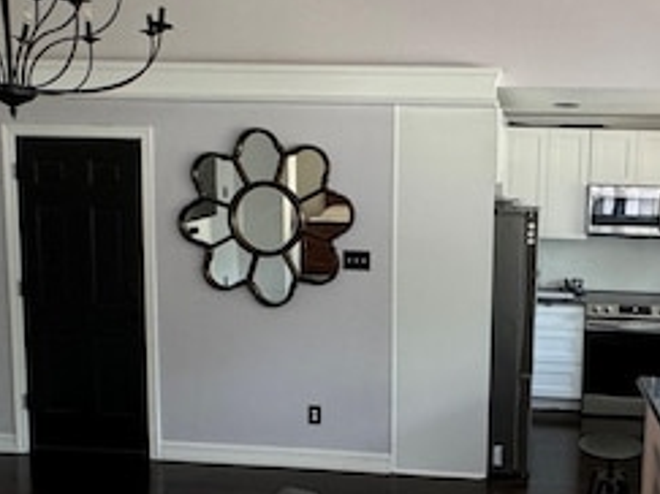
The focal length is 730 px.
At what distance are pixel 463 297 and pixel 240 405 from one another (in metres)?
1.55

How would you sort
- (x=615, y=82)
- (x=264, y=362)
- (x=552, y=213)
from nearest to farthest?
(x=615, y=82) → (x=264, y=362) → (x=552, y=213)

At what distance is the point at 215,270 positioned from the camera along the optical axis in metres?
4.69

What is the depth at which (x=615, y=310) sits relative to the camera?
5117 millimetres

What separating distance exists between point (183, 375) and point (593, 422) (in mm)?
2880

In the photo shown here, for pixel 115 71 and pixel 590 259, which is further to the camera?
pixel 590 259

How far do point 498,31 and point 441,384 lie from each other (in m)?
2.08

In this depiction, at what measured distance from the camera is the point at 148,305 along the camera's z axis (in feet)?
15.9

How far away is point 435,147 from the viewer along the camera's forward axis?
13.8 feet

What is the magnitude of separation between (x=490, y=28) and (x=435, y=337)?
1818mm

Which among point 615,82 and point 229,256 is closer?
point 615,82

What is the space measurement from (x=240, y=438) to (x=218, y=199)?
58.3 inches

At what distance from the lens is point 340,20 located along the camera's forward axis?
4227 mm

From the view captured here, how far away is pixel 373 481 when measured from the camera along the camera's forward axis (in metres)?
4.40

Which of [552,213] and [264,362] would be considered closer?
[264,362]

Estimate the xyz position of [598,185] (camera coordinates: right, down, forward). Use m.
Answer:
(2.09, -0.48, 5.39)

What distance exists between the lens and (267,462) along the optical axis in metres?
4.72

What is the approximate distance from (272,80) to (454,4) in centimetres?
112

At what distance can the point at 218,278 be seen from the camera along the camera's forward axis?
4.69 meters

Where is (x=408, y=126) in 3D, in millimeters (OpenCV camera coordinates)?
(478, -699, 4243)

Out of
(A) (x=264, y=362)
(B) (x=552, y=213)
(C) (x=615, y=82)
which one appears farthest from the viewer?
(B) (x=552, y=213)

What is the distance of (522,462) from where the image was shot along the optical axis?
427cm

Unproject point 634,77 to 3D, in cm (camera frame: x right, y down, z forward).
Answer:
(172, -97, 388)
